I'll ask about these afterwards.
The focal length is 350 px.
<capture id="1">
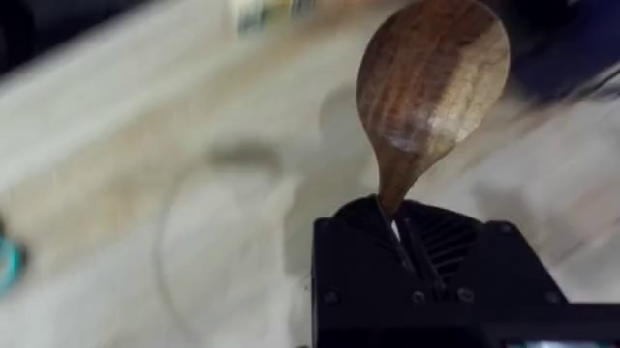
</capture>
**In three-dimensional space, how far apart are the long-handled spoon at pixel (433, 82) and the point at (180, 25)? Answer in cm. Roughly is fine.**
About 31 centimetres.

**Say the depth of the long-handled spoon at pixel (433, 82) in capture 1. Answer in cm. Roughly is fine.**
About 17 centimetres.

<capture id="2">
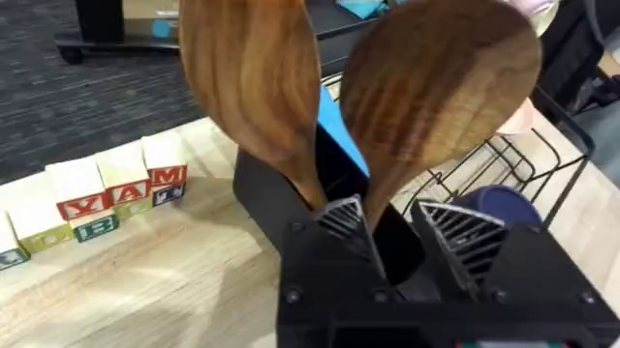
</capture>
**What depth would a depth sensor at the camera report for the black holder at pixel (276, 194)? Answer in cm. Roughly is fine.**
About 24 centimetres.

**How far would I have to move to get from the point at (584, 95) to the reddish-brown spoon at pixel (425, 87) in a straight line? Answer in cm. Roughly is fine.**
About 122 centimetres.

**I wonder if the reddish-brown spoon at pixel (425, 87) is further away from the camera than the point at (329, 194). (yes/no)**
No.

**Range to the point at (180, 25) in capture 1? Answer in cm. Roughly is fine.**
About 37 centimetres.

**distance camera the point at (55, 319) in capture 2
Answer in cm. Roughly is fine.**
About 24 centimetres.

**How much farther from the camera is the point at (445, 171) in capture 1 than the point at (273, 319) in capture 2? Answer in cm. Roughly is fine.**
9 centimetres.

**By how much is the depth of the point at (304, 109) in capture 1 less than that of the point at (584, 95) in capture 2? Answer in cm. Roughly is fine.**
68 centimetres.

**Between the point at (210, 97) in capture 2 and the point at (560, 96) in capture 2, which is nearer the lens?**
The point at (210, 97) in capture 2.

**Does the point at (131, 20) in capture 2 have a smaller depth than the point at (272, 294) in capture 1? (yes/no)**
No.

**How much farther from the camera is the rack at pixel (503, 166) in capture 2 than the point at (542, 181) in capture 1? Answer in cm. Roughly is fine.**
14 centimetres.

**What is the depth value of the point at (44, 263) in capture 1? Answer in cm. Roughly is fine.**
About 35 centimetres.

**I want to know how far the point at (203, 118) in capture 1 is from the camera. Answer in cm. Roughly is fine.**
About 37 centimetres.

